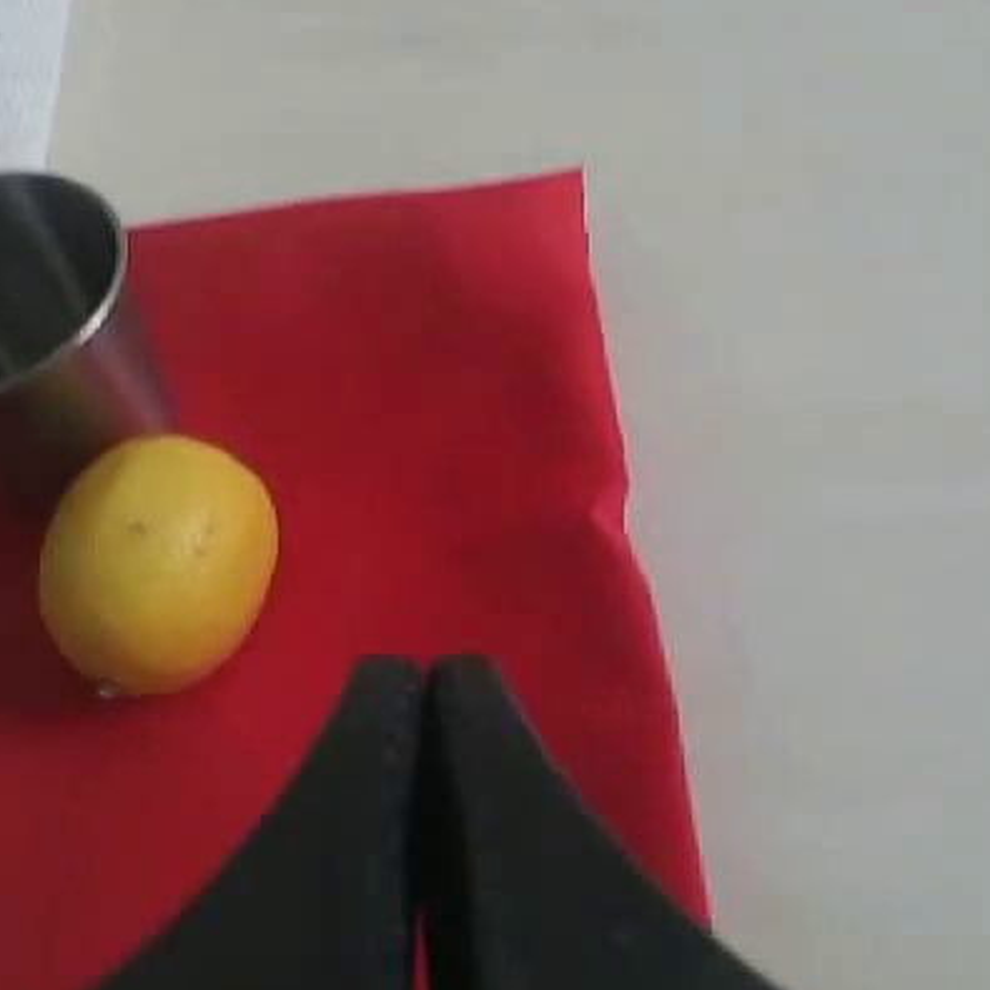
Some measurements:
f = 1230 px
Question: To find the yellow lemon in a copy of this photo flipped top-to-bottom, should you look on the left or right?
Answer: Left.

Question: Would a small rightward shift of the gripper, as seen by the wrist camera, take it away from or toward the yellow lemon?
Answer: Away from.

